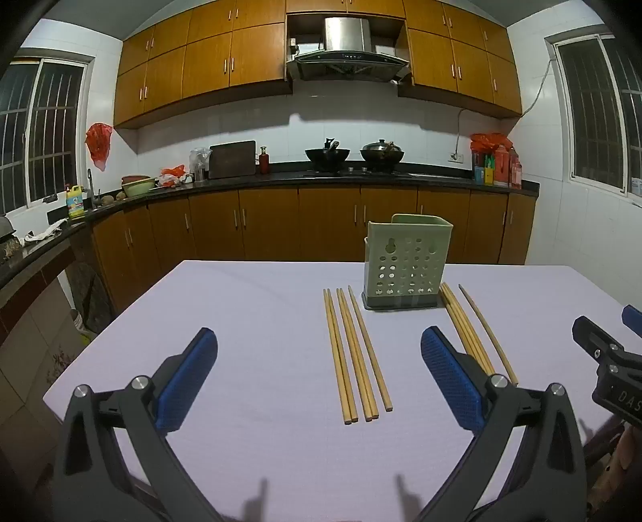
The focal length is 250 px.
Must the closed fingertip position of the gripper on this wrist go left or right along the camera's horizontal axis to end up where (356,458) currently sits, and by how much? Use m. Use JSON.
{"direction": "right", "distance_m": 0.033}

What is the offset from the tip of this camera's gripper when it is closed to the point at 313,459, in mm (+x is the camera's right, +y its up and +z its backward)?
(-6, -142, -38)

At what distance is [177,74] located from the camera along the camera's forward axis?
4.189ft

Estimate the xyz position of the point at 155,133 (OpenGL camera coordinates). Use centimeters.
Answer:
(-163.5, 127.3, -178.2)

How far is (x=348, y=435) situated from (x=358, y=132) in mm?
2089

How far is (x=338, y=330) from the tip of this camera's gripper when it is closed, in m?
0.23

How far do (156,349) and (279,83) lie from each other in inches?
72.76

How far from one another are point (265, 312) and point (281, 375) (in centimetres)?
14.5

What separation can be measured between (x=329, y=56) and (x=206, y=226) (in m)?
1.46

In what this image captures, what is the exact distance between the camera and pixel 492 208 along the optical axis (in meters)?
1.49

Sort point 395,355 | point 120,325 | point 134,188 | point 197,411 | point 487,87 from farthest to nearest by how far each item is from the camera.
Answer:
1. point 134,188
2. point 487,87
3. point 120,325
4. point 395,355
5. point 197,411

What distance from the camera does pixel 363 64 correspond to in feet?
4.27

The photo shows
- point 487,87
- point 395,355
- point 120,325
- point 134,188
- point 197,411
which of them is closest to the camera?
point 197,411

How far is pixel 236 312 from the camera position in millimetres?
394

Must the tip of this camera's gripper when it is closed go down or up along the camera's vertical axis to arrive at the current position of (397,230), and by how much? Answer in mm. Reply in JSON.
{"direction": "up", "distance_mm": 81}

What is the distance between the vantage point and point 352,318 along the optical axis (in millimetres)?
379

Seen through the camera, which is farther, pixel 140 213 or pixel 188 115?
pixel 188 115

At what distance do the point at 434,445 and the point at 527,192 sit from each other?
84.96 inches

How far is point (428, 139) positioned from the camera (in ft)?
6.04

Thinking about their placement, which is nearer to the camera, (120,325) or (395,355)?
(395,355)

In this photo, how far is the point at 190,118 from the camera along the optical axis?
175.7 cm

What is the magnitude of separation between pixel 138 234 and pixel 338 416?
1.81 m

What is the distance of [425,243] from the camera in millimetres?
352

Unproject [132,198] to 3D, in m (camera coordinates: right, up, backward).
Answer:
(-1.407, 0.474, -1.406)

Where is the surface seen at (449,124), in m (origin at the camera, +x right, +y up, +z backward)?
(1.178, 1.259, -1.775)

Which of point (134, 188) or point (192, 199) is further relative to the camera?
point (134, 188)

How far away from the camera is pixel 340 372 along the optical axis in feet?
0.90
